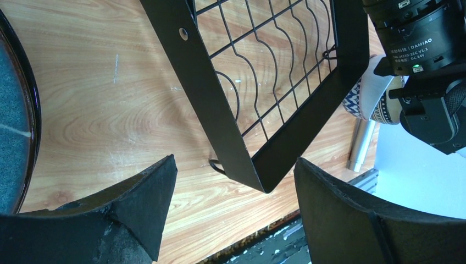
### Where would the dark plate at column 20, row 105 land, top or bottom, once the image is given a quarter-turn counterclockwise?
Bottom.

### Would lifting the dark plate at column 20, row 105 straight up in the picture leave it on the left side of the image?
Yes.

